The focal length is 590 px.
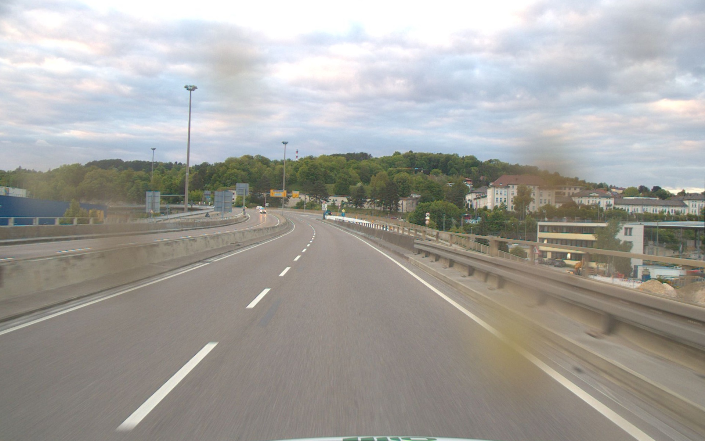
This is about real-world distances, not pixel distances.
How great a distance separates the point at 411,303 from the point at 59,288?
692 centimetres

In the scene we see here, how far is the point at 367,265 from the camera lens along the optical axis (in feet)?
66.0

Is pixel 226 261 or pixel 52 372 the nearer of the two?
pixel 52 372

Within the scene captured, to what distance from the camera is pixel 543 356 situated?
676cm

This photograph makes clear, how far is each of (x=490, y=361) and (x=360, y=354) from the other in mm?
1468

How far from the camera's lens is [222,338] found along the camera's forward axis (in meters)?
7.74

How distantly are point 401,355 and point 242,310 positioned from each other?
408cm

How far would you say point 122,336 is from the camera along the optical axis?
774cm

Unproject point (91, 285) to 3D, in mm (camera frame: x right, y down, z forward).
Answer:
(-5681, 1389, 12651)

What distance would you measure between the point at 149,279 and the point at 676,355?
1241cm

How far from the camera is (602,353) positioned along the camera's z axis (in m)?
6.18

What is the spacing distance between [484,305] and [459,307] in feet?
1.93

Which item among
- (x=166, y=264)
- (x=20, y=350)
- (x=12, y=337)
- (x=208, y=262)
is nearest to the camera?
(x=20, y=350)

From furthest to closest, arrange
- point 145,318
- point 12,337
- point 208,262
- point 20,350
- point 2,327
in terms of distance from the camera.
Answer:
point 208,262, point 145,318, point 2,327, point 12,337, point 20,350

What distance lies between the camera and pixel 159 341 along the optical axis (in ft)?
24.3

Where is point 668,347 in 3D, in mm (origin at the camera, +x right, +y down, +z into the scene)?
(3188, 1274, 6093)

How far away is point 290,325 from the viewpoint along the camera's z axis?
8658 mm

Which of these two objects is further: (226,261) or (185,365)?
(226,261)

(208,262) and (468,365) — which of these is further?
(208,262)

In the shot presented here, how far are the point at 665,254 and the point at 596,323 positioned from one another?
152cm

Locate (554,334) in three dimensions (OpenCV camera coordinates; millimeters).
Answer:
(2500, 1425, 7549)

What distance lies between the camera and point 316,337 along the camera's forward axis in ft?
25.5

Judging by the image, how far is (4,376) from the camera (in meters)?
5.77
